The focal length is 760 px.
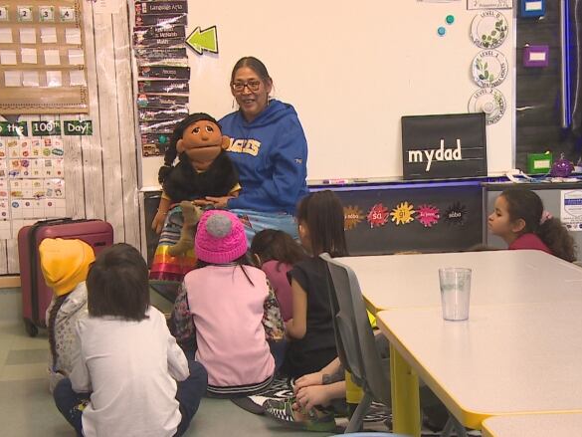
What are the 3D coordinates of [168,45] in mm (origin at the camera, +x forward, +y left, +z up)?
(4025, 652, 922)

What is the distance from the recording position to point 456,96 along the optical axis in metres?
4.25

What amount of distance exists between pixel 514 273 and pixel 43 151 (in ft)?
9.18

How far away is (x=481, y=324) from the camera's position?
5.10 feet

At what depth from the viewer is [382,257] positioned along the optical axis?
8.26 ft

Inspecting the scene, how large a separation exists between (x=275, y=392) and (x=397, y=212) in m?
1.66

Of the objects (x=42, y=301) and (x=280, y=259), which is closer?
(x=280, y=259)

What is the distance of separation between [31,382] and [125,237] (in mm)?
1117

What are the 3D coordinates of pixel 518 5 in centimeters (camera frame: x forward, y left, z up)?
(420, -127, 118)

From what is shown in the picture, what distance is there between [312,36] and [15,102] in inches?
63.9

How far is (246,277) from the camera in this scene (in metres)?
2.87

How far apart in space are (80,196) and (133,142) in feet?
1.38

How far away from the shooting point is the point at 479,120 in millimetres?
4228

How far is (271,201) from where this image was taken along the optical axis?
3721 millimetres

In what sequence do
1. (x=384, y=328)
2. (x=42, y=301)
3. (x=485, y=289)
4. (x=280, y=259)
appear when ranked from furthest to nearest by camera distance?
(x=42, y=301)
(x=280, y=259)
(x=485, y=289)
(x=384, y=328)

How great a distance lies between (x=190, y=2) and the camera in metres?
4.00

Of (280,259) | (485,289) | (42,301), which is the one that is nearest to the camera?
(485,289)

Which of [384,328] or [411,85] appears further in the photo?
[411,85]

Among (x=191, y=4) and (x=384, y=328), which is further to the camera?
(x=191, y=4)

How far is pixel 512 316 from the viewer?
161 cm

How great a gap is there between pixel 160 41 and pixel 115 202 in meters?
0.90

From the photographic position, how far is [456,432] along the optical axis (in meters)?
2.08

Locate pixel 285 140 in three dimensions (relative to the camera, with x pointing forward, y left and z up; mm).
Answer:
(3738, 30, 384)
